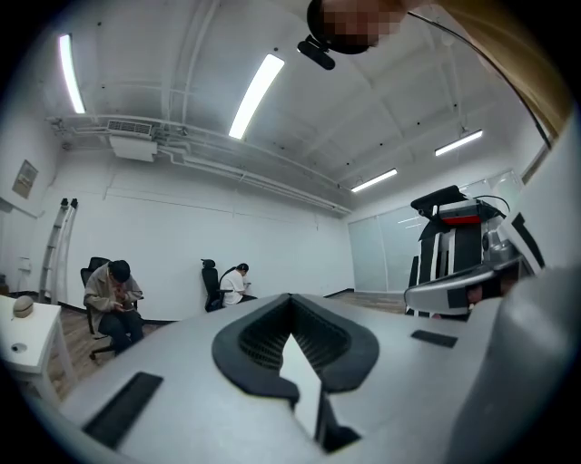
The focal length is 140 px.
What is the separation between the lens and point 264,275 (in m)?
2.725

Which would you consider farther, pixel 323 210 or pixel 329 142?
pixel 323 210

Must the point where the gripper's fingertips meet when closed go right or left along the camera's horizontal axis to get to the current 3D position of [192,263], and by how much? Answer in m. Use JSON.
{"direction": "left", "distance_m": 1.642}

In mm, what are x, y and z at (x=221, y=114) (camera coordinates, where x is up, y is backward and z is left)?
(2036, -1826, 1203)

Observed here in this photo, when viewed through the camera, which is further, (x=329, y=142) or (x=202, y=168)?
(x=329, y=142)

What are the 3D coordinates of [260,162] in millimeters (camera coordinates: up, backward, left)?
(1567, -2941, 703)

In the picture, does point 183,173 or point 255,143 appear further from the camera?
point 255,143

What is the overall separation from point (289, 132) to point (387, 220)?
358.8cm

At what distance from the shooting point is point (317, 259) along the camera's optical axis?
12.338ft

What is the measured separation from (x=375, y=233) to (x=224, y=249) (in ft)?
13.617

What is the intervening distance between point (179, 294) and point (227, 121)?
122.62 inches

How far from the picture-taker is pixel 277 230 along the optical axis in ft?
10.488

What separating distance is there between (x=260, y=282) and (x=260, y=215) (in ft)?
4.757

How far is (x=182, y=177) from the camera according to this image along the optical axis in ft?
6.994

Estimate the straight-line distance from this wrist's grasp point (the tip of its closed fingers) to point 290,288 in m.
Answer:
3.201

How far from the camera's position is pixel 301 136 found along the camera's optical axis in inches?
107.06

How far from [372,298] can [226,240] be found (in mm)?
3793

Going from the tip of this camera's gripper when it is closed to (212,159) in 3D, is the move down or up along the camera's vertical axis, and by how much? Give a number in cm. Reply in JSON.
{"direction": "up", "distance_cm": 147.4}

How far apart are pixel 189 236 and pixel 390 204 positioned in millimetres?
5098

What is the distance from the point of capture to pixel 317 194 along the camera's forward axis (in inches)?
164.19

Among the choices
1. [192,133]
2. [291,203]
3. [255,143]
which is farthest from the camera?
[291,203]

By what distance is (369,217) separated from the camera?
4.082m

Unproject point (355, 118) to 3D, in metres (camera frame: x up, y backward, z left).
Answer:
(2.332, -2.211, -1.349)

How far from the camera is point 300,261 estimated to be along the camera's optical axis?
337.4 centimetres

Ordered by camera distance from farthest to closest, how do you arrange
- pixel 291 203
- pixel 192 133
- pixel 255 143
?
pixel 291 203
pixel 255 143
pixel 192 133

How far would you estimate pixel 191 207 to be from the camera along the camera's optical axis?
84.42 inches

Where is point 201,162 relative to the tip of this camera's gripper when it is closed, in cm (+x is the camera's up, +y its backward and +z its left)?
(118.5, -180.4, 150.2)
